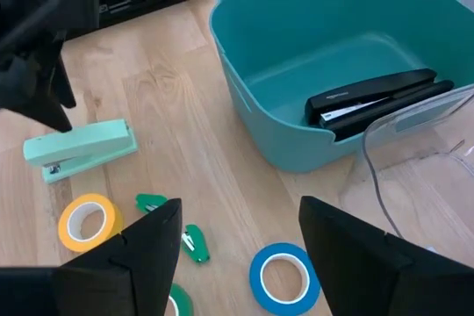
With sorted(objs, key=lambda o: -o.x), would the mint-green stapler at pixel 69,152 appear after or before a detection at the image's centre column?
after
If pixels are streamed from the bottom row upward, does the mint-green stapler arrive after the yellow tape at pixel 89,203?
yes
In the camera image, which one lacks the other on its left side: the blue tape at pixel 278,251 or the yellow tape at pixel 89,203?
the yellow tape
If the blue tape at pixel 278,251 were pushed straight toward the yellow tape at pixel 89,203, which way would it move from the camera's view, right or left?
left
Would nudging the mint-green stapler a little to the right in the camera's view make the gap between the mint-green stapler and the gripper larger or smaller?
smaller
